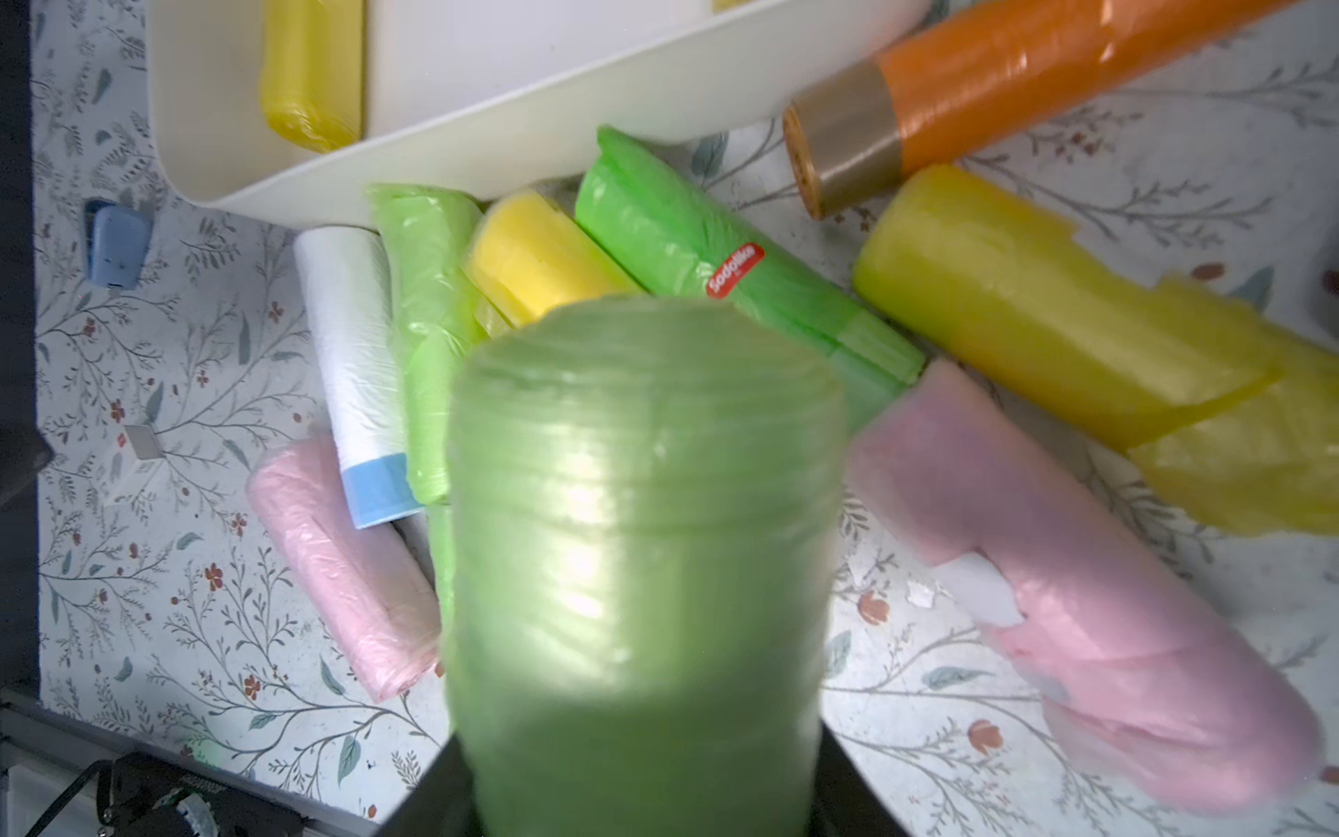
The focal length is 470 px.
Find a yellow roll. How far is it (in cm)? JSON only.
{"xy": [537, 266], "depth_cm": 19.6}
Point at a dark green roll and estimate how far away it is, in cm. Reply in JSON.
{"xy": [676, 239], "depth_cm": 18.1}
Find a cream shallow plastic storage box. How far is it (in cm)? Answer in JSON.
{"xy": [448, 59], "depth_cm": 26.3}
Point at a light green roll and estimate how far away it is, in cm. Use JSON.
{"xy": [425, 219], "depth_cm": 21.8}
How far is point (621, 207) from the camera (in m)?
0.189
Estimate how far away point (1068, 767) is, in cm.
17.4
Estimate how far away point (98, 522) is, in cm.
38.0
